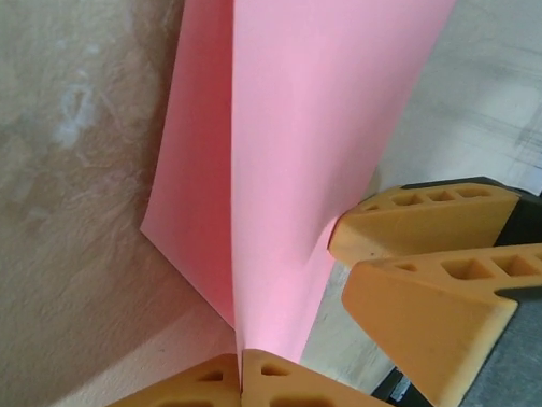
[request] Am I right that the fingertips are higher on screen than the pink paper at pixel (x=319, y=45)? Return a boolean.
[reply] false
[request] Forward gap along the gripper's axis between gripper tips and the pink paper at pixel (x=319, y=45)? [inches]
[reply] approximately 1.2 inches
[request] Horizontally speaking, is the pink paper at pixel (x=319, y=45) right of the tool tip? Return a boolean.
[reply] true
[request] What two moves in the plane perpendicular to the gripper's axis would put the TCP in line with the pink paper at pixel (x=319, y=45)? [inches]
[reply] 0.7 inches to the right, then 2.6 inches up
